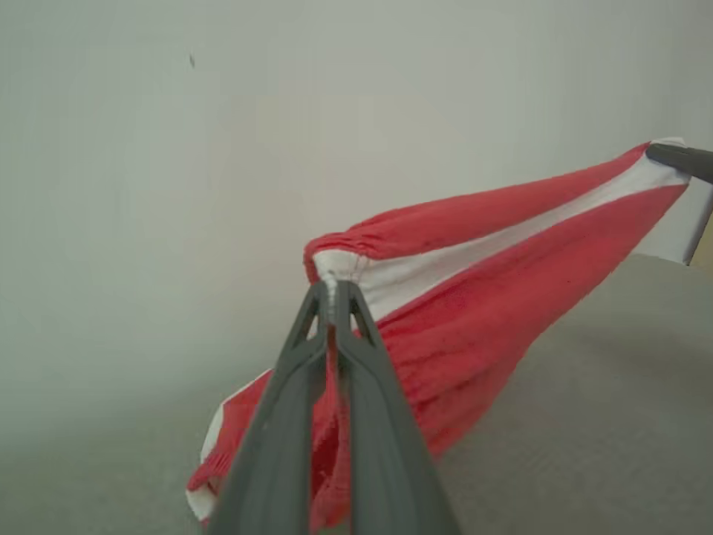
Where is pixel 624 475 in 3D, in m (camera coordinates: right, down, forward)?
(0.150, 0.116, 0.211)

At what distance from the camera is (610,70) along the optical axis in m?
0.615

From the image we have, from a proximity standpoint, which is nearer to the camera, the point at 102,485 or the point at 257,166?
the point at 102,485

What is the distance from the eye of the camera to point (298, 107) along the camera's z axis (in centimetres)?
35.5

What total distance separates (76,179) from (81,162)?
15 mm

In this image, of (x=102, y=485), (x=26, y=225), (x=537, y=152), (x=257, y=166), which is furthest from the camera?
(x=537, y=152)

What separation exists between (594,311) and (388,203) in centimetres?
25.8

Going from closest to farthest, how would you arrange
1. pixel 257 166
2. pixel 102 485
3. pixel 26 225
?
pixel 102 485 → pixel 26 225 → pixel 257 166

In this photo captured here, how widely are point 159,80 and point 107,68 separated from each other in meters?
0.039

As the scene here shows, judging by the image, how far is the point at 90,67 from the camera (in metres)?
0.253

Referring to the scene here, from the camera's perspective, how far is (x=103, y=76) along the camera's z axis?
0.851 feet

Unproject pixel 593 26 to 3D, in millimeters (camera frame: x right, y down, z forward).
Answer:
(366, -372, 563)

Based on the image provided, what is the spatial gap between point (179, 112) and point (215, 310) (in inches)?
7.66

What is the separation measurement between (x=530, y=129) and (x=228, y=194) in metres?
0.459

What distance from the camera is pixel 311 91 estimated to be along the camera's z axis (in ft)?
1.170

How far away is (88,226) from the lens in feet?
0.930

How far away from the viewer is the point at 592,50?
1.895 feet

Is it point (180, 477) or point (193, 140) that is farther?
point (193, 140)

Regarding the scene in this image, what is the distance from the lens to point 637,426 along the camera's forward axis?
0.814 feet

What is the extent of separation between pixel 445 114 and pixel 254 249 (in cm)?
29.3

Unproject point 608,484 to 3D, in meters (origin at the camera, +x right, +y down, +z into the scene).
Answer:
(0.137, 0.118, 0.206)

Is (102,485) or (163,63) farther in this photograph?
(163,63)

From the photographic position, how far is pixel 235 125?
32.7cm
